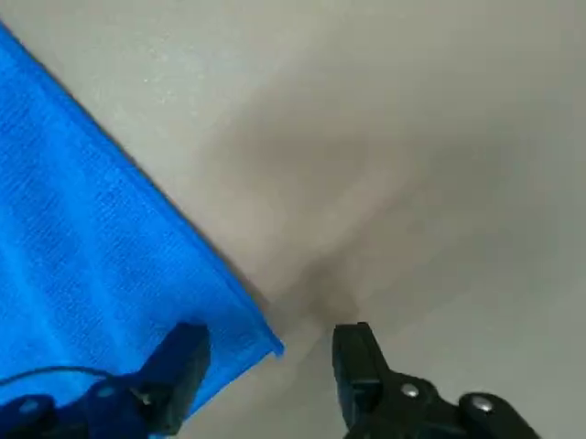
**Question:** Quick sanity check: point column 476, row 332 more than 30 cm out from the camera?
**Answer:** Nope

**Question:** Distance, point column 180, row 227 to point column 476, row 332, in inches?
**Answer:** ~5.6 in

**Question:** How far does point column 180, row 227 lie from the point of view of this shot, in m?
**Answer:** ~0.145 m

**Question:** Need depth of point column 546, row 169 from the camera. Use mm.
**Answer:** ~142 mm

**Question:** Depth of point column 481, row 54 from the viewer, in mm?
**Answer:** ~129 mm

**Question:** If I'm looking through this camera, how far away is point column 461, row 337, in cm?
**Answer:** ~16.6 cm

